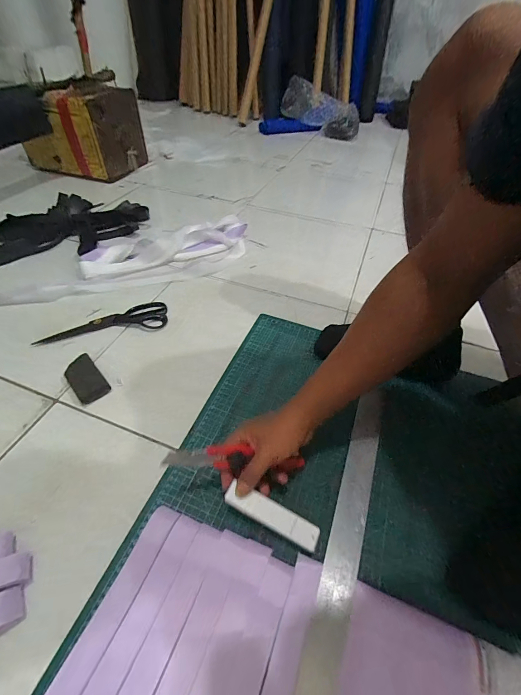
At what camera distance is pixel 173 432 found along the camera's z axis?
0.472m

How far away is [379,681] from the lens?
29.2 centimetres

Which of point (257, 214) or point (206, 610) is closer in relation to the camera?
point (206, 610)

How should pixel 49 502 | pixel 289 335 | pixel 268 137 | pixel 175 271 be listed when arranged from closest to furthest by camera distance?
1. pixel 49 502
2. pixel 289 335
3. pixel 175 271
4. pixel 268 137

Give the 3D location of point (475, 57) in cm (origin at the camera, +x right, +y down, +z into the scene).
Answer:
(24.1, -32.6, 35.1)

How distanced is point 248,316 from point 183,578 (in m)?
0.450

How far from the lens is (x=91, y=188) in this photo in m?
1.039

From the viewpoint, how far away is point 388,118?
183.2cm

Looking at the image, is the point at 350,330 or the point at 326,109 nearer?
the point at 350,330

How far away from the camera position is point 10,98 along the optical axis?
856 mm

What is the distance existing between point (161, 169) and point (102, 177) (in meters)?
0.213

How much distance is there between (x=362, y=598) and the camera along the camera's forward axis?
33.8cm

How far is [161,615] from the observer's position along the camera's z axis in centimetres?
31.9

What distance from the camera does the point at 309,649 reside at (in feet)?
1.000

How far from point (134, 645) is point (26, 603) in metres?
0.128

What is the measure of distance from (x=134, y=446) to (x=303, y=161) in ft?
4.422

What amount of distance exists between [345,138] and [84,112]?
1209mm

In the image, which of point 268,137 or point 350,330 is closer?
point 350,330

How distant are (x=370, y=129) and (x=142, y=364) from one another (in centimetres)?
185.0

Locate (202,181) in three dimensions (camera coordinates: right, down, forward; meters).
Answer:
(-0.226, -0.647, 1.217)

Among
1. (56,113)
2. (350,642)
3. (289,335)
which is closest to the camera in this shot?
(350,642)

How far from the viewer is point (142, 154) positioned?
3.581ft

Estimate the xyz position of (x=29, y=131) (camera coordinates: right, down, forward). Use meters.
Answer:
(-0.700, -0.655, 0.945)
